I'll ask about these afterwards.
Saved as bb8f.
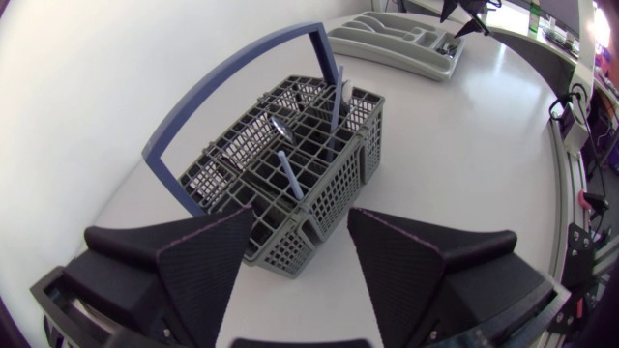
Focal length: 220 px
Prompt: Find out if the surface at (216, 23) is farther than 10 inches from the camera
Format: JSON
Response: {"estimate": true}

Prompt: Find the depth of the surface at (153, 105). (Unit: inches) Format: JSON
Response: {"estimate_in": 19.7}

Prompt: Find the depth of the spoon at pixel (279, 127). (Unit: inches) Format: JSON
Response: {"estimate_in": 7.8}

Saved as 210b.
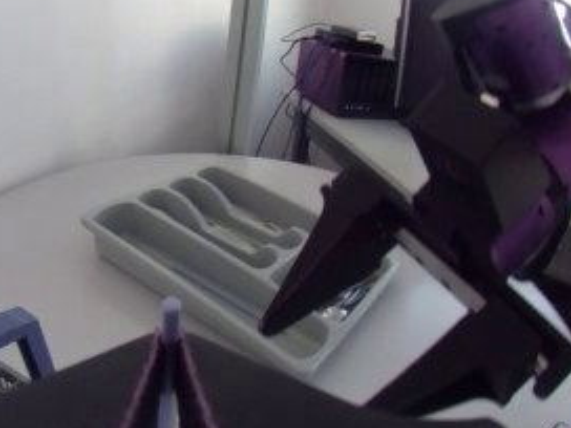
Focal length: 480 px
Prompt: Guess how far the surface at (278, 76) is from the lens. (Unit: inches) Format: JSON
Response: {"estimate_in": 60.9}

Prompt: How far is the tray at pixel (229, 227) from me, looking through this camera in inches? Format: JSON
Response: {"estimate_in": 28.7}

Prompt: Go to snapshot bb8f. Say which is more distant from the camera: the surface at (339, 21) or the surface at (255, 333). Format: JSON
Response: {"estimate": "surface at (339, 21)"}

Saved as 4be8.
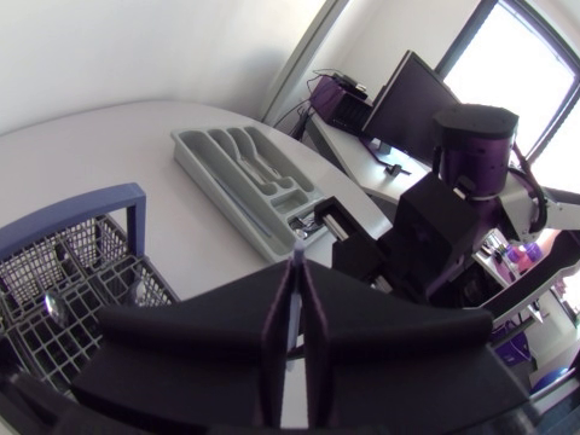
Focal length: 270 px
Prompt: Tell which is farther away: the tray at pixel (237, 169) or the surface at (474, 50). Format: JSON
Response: {"estimate": "surface at (474, 50)"}

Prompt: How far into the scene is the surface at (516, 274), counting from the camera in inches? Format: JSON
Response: {"estimate_in": 52.9}

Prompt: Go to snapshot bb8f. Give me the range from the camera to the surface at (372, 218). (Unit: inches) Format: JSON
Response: {"estimate_in": 3.2}

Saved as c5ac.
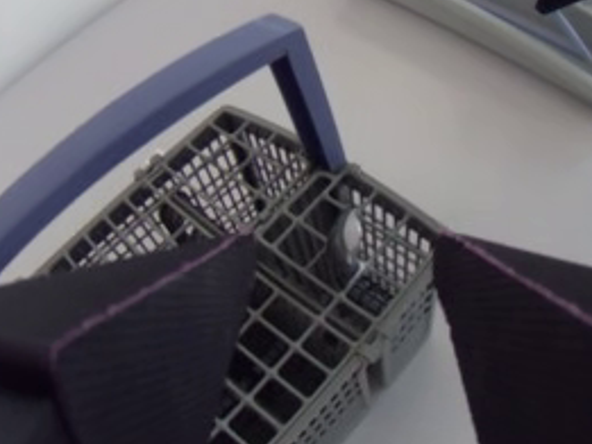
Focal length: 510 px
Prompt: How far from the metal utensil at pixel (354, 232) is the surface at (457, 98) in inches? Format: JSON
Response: {"estimate_in": 9.2}

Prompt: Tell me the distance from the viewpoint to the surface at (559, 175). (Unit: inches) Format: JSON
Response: {"estimate_in": 13.9}

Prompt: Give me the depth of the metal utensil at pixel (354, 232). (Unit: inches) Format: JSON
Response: {"estimate_in": 9.2}

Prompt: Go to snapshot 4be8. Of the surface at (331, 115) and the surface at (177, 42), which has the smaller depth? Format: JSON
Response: {"estimate": "surface at (177, 42)"}

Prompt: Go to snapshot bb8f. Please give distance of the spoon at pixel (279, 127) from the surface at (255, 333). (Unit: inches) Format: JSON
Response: {"estimate_in": 9.8}

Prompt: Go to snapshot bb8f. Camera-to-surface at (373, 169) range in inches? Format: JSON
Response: {"estimate_in": 11.7}

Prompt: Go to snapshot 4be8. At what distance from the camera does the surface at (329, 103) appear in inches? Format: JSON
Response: {"estimate_in": 50.4}

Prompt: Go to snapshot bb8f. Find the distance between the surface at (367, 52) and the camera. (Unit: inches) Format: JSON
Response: {"estimate_in": 18.4}

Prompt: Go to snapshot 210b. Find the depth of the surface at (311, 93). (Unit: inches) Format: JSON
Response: {"estimate_in": 57.1}

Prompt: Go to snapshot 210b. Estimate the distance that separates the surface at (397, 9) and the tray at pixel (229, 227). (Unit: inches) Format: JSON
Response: {"estimate_in": 68.1}

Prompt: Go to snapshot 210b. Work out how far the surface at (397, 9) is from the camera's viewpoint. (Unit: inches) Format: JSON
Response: {"estimate_in": 79.8}

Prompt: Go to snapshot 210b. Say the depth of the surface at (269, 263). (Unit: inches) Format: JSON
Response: {"estimate_in": 24.8}

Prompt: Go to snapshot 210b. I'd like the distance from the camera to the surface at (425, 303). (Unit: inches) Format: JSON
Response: {"estimate_in": 26.0}

